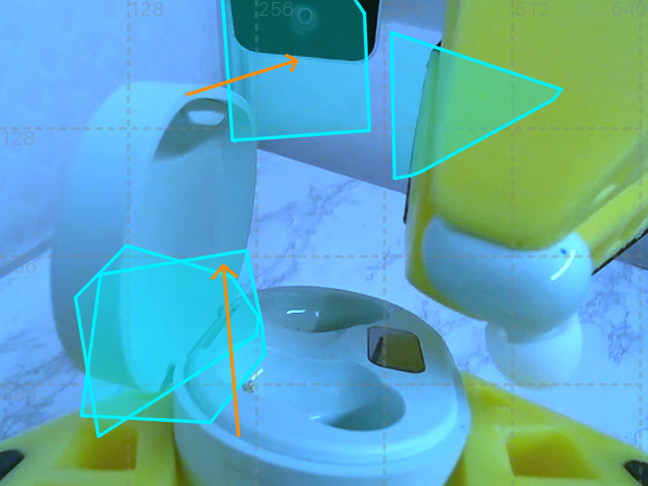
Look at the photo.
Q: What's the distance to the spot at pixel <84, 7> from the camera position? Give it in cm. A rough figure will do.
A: It's about 56 cm away.
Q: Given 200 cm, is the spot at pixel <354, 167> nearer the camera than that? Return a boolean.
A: True
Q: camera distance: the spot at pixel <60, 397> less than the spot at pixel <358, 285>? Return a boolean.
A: True
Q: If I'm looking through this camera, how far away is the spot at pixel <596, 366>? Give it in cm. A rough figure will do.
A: Its depth is about 49 cm.
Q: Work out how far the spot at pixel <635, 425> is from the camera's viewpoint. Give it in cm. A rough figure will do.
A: Looks like 44 cm.
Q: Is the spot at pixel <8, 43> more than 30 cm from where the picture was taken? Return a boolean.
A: True
